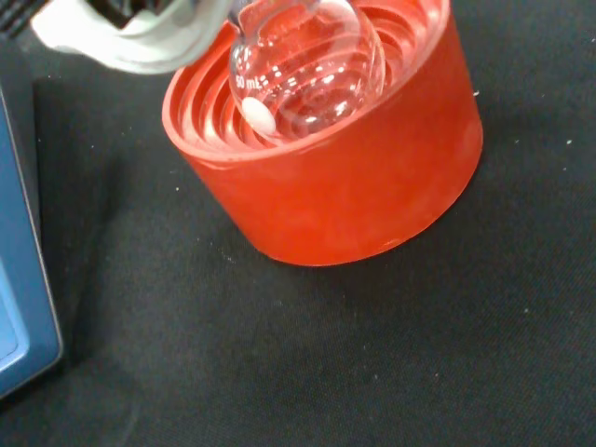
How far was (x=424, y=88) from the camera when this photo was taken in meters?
0.149

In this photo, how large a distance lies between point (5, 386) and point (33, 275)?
0.038 m

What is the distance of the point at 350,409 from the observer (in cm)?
15.1

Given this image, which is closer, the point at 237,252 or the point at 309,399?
the point at 309,399

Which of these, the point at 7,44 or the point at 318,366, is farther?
the point at 7,44

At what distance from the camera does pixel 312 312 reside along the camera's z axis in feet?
0.573

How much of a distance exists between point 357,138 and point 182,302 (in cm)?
9.1

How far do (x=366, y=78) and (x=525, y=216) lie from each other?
2.41 inches

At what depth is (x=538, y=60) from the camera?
20.3 centimetres

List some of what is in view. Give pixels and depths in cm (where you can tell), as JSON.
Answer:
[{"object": "ring", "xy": [345, 177]}, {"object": "flask", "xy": [303, 66], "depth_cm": 16.7}]

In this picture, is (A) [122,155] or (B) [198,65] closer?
(B) [198,65]

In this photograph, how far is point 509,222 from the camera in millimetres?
167

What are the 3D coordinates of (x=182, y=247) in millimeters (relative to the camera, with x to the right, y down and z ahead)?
(-45, 9, 216)

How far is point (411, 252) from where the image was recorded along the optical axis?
0.570 ft

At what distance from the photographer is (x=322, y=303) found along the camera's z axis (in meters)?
0.175

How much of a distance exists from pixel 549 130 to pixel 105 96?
23.3cm

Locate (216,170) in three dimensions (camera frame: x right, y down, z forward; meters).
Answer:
(-0.024, -0.015, 0.161)

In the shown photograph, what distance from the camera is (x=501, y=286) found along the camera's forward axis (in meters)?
0.156
